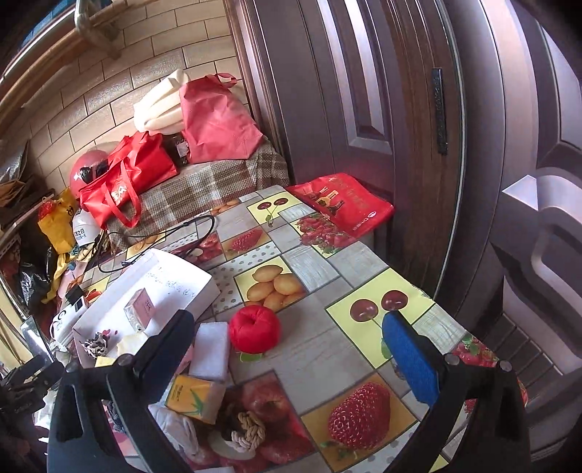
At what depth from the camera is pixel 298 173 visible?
82.2cm

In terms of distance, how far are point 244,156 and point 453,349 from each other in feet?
2.424

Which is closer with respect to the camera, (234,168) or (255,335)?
(255,335)

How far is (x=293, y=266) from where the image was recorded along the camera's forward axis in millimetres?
401

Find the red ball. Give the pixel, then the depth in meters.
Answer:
(255, 329), 0.258 meters

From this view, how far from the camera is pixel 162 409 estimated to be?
18.4 centimetres

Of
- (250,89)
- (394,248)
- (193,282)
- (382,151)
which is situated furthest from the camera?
(250,89)

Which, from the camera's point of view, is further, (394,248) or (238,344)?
(394,248)

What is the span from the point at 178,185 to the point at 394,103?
2.359 feet

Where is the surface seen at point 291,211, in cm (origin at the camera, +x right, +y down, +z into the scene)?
(0.8, -8.6, 55.2)

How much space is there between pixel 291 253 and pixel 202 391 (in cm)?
29.5

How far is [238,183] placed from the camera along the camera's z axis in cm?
74.8

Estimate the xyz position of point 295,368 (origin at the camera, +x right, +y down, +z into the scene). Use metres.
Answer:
(0.009, 0.152, 0.251)

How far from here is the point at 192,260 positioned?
1.591ft

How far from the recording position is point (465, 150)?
0.804 feet

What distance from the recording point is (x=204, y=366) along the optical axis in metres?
0.251

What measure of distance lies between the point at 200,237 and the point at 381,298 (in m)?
0.465

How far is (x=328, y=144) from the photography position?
80.1cm
